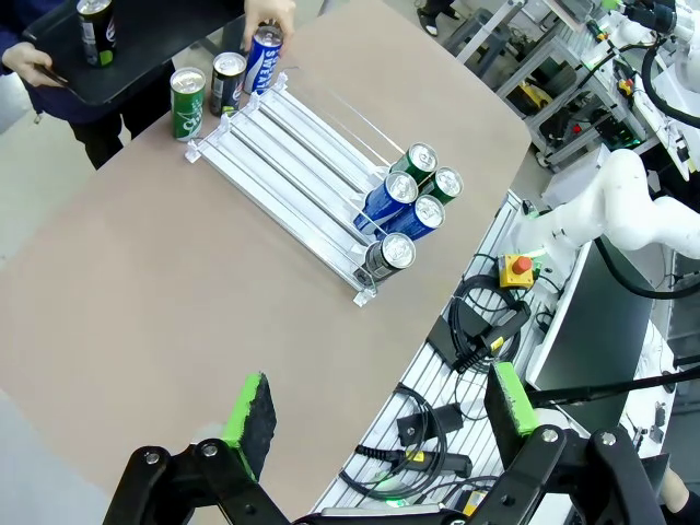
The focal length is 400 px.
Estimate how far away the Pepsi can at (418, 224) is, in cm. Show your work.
Real span ≈ 4.6 cm
Opposite edges: (406, 209), (426, 234)
Apparent span = sqrt((426 - 406)^2 + (234 - 209)^2) = 32 px
Distance = focal length * real span / apparent span = 400 * 4.6 / 32 = 57.5 cm
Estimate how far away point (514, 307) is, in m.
0.922
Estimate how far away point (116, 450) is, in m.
0.444
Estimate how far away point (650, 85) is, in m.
0.522
